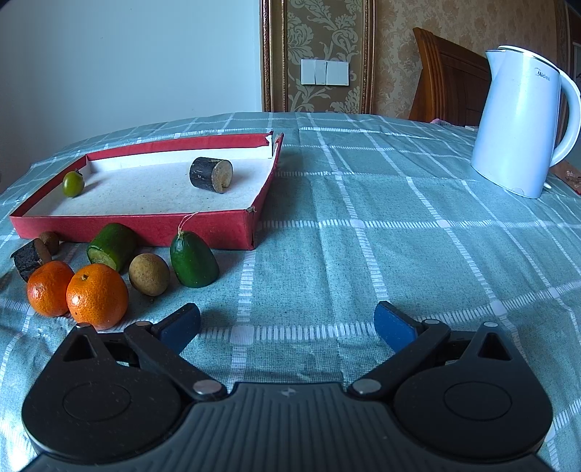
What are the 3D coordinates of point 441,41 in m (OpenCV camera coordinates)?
(0.644, -0.840, 0.770)

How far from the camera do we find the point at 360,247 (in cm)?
20.4

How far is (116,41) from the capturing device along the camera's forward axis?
1.832 feet

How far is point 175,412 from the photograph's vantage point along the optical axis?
45 mm

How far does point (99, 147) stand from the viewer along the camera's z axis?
46.3cm

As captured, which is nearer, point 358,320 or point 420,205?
point 358,320

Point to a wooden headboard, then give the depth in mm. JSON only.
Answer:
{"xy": [450, 80], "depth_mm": 827}

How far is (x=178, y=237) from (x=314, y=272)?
0.302ft

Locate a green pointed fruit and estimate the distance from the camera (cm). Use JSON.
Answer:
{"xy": [193, 260], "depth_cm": 16.1}

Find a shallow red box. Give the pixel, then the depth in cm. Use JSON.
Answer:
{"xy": [145, 227], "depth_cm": 18.7}

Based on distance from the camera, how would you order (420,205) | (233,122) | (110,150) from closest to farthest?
(420,205) < (110,150) < (233,122)

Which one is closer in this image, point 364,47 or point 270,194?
point 270,194

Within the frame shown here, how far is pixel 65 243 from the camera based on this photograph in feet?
0.681

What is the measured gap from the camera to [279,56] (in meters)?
0.690

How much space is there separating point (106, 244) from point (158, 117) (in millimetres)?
794

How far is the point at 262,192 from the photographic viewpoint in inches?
8.32

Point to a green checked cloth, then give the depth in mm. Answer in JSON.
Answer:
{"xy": [363, 203], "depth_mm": 255}

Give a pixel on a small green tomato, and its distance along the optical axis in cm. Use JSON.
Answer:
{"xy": [73, 183], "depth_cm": 27.0}

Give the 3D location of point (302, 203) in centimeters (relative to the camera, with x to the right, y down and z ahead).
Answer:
(1.4, -3.6, 25.5)

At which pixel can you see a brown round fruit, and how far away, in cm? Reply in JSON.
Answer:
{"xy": [149, 274], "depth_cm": 15.3}

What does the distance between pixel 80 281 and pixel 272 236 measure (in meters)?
0.145

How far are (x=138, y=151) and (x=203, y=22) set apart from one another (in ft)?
2.073

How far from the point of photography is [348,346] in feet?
0.448
